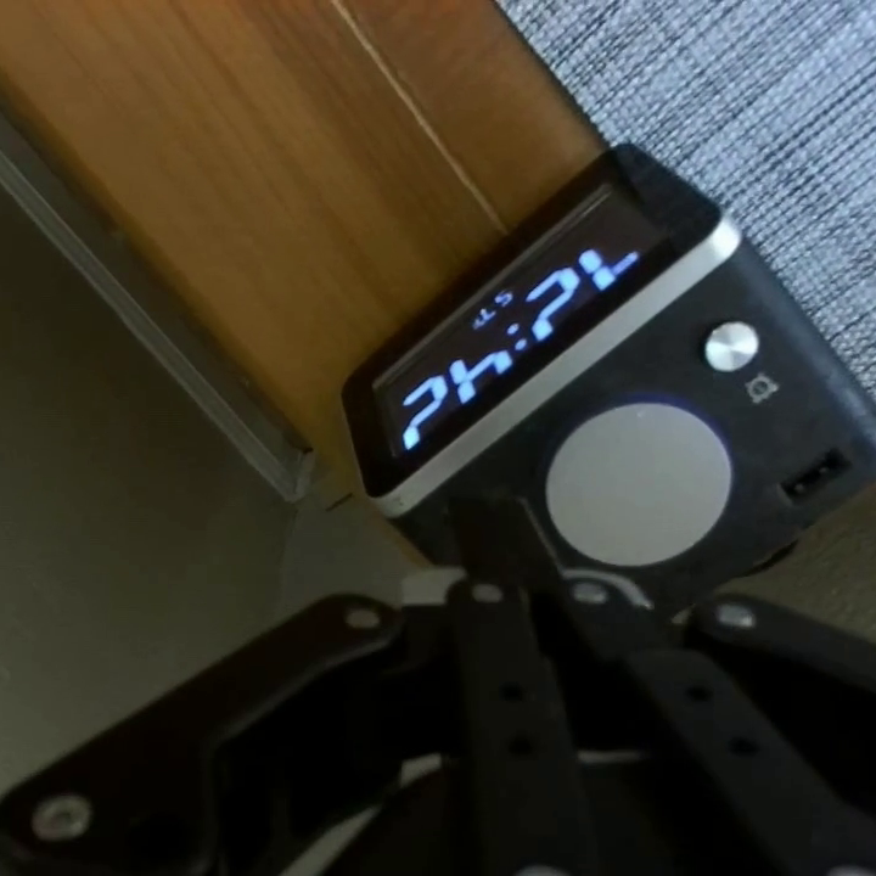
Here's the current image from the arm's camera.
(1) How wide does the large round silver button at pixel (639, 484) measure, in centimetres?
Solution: About 3.9 cm.
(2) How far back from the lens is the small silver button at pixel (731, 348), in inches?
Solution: About 7.2 in.
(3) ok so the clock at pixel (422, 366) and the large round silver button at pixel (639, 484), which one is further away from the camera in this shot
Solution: The clock.
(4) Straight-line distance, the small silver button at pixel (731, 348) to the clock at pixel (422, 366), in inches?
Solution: About 3.0 in.
